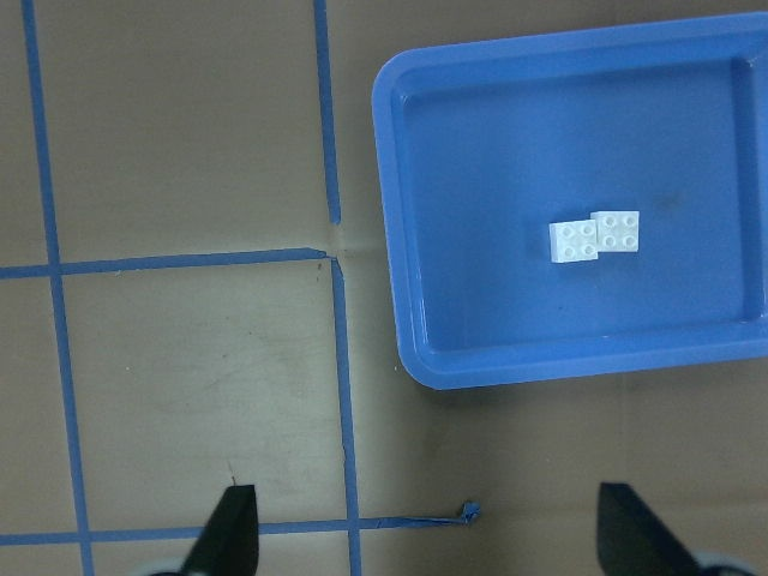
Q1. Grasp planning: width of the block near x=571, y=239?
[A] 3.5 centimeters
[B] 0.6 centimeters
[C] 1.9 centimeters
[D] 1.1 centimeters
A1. [A]

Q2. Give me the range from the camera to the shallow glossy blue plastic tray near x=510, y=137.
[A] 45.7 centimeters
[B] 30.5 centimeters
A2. [A]

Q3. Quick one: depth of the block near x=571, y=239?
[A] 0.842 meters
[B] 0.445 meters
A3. [B]

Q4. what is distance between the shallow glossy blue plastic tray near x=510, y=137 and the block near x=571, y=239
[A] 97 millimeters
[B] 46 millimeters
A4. [A]

